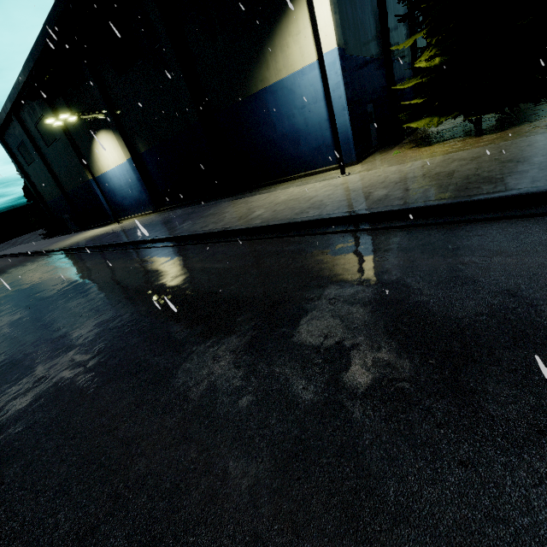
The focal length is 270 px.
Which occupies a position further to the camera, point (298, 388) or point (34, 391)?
point (34, 391)

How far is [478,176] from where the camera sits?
6.17 meters

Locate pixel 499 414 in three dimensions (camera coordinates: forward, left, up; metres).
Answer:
(2.02, -1.67, -1.04)

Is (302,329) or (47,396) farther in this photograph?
(47,396)

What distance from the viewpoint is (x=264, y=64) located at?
15.0 metres

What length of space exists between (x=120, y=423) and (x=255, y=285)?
299cm

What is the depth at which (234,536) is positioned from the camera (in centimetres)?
185

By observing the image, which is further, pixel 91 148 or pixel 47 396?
pixel 91 148

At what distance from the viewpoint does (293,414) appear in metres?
2.54

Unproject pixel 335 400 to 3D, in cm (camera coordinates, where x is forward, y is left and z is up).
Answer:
(254, -58, -118)

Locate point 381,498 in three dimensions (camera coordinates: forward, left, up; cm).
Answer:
(179, -71, -148)

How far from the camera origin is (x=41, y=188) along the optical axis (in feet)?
136

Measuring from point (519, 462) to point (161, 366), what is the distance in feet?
12.4

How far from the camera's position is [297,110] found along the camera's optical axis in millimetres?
15266

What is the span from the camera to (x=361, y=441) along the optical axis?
2146 mm

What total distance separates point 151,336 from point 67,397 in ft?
4.48

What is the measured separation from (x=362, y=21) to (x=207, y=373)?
70.7 feet

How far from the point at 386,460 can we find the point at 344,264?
11.0 feet

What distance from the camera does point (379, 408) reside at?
234cm

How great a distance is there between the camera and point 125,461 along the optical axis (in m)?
2.64

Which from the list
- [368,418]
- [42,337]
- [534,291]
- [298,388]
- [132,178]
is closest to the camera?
[368,418]

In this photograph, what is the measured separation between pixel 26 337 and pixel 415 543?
8518 millimetres

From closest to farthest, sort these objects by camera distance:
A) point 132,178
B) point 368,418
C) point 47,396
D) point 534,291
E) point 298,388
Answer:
point 368,418 → point 298,388 → point 534,291 → point 47,396 → point 132,178
